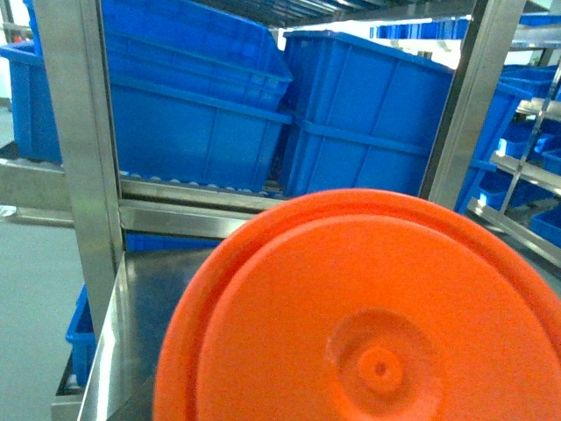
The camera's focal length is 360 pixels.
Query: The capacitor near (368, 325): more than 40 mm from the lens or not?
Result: Yes.
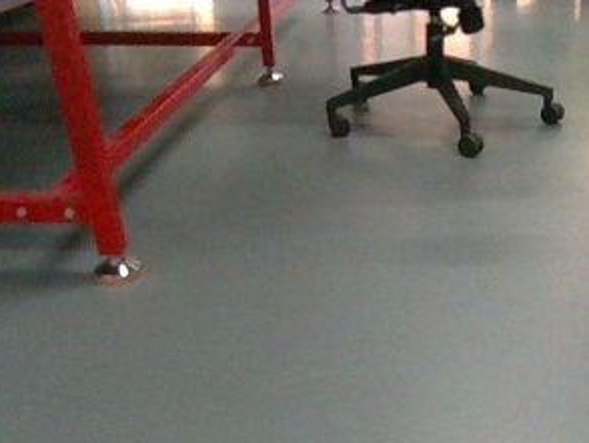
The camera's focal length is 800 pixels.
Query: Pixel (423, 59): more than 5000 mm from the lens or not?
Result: No.
